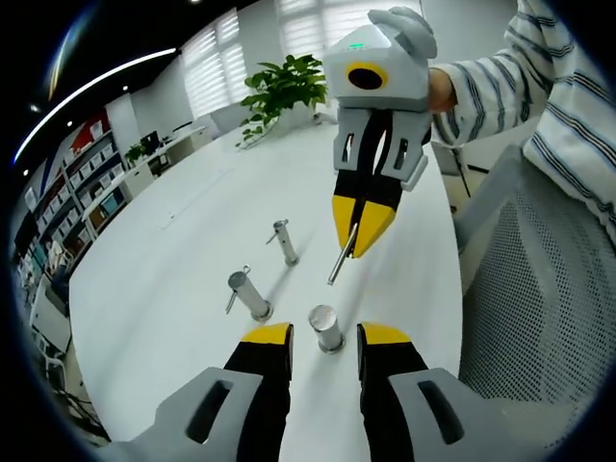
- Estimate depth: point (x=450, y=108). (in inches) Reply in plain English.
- The distance from the camera to point (x=450, y=108) is 6 in.
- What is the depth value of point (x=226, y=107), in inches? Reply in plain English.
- From the lens, point (x=226, y=107) is about 46 in away.
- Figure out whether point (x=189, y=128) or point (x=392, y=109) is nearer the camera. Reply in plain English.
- The nearer to the camera, of point (x=392, y=109) and point (x=189, y=128), is point (x=392, y=109).
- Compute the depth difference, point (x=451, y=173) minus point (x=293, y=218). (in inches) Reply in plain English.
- Seen from the camera, point (x=451, y=173) lies further off than point (x=293, y=218) by about 27 in.
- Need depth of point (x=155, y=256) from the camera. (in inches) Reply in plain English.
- The scene depth at point (x=155, y=256) is 12 in.
